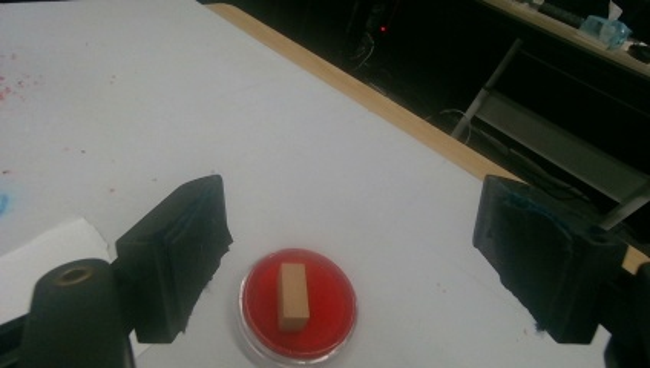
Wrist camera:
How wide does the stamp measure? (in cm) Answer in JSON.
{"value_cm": 1.6}
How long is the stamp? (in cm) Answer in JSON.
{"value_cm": 3.9}
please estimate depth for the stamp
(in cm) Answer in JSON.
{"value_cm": 19.2}
